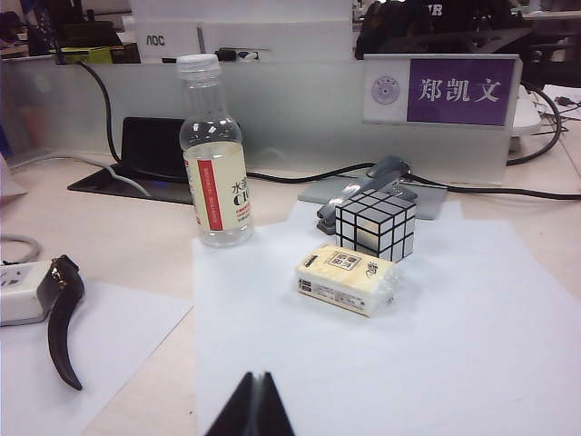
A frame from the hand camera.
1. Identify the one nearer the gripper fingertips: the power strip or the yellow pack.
The yellow pack is closer.
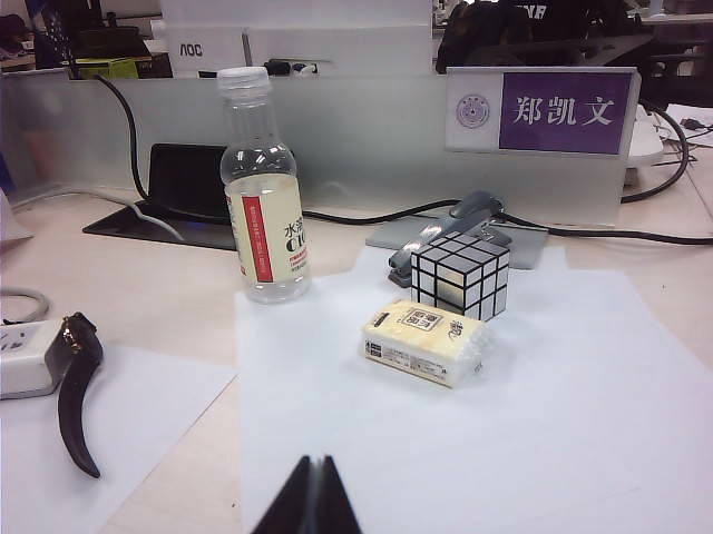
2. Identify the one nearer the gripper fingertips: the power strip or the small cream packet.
The small cream packet is closer.
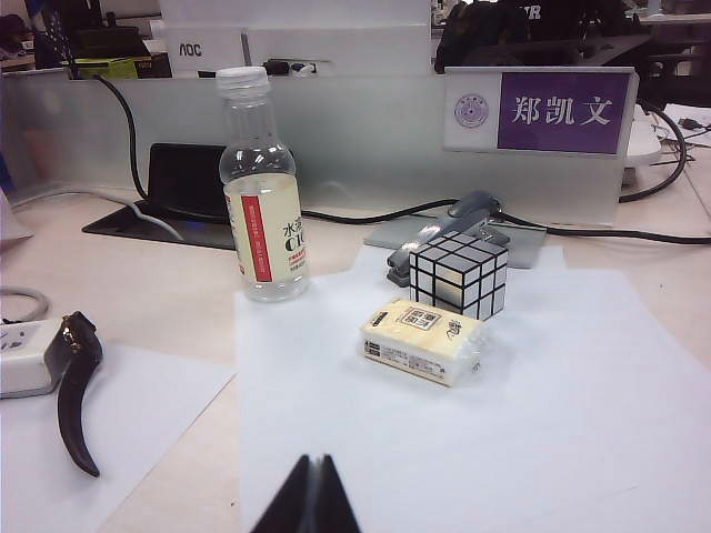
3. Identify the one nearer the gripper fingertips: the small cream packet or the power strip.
The small cream packet is closer.
